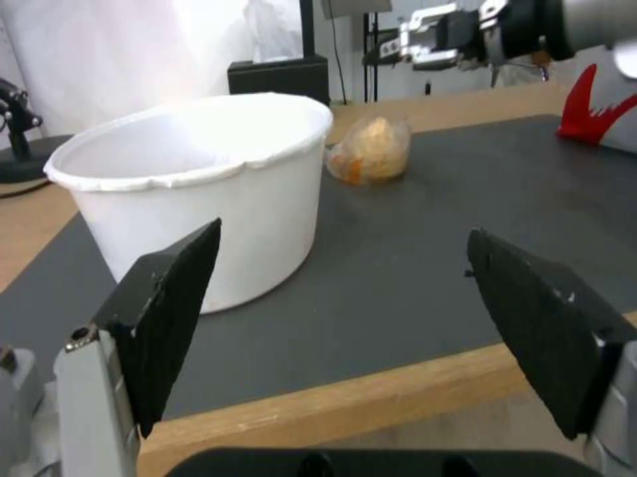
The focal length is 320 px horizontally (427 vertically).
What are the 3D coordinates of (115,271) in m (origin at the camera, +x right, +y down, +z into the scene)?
(-0.158, 0.017, 0.249)

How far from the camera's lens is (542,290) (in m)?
0.09

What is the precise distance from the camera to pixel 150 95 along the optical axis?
0.72 m

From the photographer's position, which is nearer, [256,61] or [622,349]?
[622,349]

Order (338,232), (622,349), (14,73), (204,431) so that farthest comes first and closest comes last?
1. (14,73)
2. (338,232)
3. (204,431)
4. (622,349)

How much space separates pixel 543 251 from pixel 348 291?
0.18 metres

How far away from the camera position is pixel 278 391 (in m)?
0.19

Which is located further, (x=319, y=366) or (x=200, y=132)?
(x=200, y=132)

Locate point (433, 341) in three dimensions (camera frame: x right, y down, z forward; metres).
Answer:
(0.077, 0.049, 0.211)

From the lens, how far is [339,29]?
283.4 cm

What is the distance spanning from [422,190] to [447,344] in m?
0.20

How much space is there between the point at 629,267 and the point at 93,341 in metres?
0.35

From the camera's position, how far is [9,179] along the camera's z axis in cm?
52.0

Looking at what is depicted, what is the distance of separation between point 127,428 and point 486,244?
117 mm

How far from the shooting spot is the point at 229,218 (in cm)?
21.0

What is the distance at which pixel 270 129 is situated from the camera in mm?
366

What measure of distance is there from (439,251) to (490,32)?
182 millimetres

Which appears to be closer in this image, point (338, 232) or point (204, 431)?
point (204, 431)

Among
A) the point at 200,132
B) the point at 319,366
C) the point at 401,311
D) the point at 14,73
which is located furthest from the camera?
the point at 14,73

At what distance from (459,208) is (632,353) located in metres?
0.29

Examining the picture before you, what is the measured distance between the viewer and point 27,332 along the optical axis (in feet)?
0.78

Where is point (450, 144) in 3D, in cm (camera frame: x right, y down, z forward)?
(21.0, -11.6, 50.2)

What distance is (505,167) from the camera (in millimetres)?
419
